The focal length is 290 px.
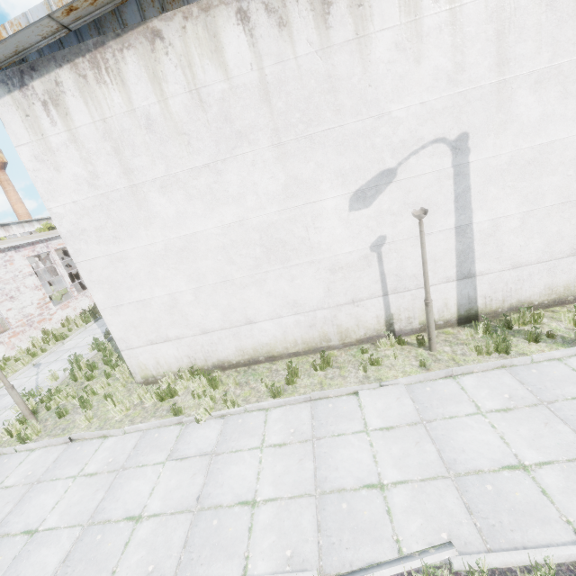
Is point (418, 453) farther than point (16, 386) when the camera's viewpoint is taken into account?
No

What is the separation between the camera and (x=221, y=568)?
3850 mm

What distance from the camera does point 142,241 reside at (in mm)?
7059

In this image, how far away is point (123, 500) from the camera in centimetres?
517

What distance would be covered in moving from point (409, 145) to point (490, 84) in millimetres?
1800

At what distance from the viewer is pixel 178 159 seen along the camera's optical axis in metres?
6.38

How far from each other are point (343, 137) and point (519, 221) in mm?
4473

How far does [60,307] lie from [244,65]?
722 inches

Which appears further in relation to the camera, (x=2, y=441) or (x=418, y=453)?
(x=2, y=441)

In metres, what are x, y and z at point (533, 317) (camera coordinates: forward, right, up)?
(6.77, 5.77, -0.69)

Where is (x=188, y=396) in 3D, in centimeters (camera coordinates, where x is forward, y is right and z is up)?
(759, -262, -286)

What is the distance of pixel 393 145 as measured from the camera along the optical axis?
20.1 ft

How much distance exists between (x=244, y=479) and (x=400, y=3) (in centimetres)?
902

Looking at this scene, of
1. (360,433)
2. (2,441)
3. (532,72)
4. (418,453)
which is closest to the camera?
(418,453)

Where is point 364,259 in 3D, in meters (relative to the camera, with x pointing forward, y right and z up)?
(7.01, 1.85, 0.69)

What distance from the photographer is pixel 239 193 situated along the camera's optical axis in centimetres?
659

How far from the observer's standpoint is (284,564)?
12.2 feet

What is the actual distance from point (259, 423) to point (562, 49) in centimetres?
942

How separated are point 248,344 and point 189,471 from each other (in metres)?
3.28

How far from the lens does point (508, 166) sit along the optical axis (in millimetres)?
6184

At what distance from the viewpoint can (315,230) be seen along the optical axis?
6.81 metres

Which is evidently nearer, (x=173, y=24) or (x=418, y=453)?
(x=418, y=453)

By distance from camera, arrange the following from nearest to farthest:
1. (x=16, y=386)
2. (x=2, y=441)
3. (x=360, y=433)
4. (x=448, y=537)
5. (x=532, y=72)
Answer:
1. (x=448, y=537)
2. (x=360, y=433)
3. (x=532, y=72)
4. (x=2, y=441)
5. (x=16, y=386)
